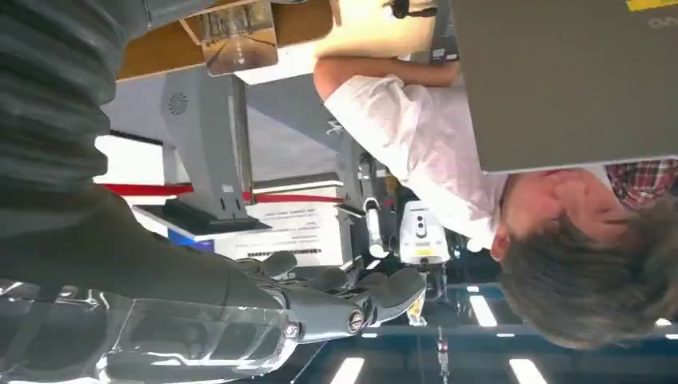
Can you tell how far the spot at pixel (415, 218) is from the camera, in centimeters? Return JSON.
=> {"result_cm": 203.7}
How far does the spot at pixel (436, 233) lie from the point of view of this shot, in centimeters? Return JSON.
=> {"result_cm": 201.1}
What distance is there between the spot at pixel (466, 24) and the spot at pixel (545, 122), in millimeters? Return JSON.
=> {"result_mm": 125}
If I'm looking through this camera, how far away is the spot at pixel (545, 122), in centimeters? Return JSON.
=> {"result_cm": 26.1}
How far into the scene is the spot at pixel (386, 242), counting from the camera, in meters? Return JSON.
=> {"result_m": 2.204}
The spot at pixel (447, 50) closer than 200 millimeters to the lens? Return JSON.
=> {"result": false}
